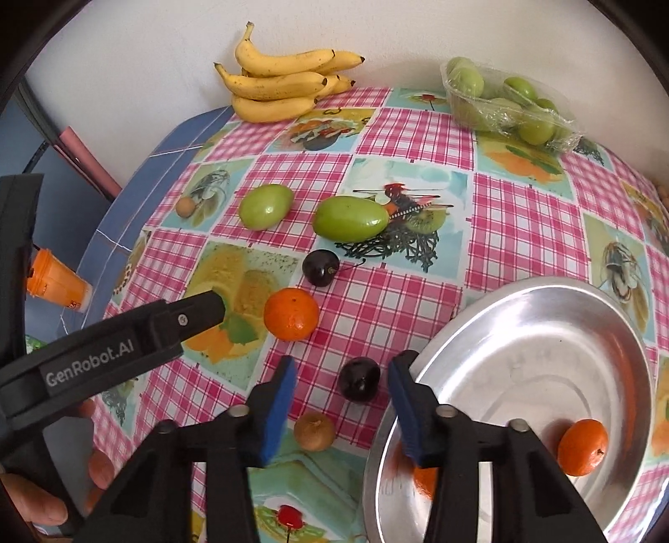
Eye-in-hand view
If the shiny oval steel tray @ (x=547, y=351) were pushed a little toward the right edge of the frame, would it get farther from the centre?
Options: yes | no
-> yes
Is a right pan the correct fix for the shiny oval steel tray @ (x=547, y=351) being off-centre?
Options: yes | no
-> yes
